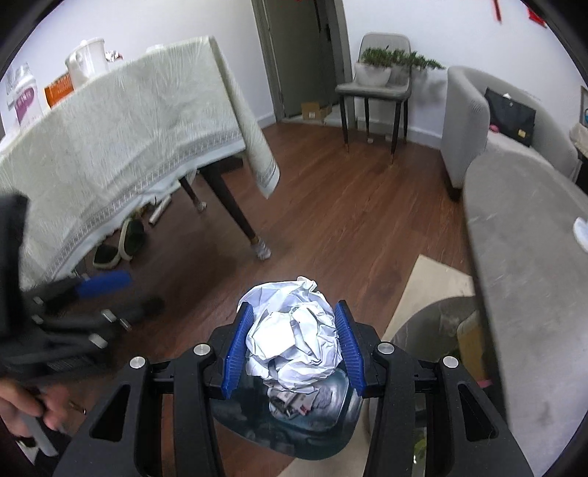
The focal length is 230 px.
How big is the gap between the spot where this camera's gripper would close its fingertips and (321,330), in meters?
0.026

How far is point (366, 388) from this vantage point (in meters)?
0.062

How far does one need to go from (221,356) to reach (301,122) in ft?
7.275

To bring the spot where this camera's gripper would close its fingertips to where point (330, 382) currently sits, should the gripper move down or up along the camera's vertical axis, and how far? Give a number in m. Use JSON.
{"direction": "down", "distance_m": 0.307}

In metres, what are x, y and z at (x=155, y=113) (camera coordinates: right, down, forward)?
(-0.256, -0.250, 0.306)

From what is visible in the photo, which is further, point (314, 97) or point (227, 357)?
point (314, 97)

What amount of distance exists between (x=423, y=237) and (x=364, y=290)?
0.348m

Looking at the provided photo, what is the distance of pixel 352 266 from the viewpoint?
0.738 meters

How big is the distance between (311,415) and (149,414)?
21.15 inches

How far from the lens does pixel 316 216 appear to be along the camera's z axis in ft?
3.073

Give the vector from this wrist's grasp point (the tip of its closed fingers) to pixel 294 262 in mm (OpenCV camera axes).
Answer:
(4, 18, 657)

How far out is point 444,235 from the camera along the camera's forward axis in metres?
0.754

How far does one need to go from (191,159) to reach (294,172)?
877 mm

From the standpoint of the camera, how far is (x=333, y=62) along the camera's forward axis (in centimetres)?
192.6

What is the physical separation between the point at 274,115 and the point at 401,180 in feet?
5.236

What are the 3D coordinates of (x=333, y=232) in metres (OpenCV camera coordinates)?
(0.156, -0.059, 0.861)

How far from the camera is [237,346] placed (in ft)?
0.285

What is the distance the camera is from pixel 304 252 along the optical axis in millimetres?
813

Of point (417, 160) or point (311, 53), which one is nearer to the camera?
point (417, 160)

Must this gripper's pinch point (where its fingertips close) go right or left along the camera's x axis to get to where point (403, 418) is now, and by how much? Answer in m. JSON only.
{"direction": "right", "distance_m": 0.029}

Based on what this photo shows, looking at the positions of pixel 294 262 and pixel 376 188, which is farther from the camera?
pixel 376 188

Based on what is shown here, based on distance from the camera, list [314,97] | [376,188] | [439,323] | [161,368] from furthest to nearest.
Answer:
1. [314,97]
2. [376,188]
3. [439,323]
4. [161,368]

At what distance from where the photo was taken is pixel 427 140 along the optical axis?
4.203 feet

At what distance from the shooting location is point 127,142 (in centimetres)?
28.8

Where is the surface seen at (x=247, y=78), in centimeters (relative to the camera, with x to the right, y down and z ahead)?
(-41.5, -152.0, 158.4)

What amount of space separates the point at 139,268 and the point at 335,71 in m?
2.721

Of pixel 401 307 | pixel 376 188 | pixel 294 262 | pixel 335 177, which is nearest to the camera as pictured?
pixel 401 307
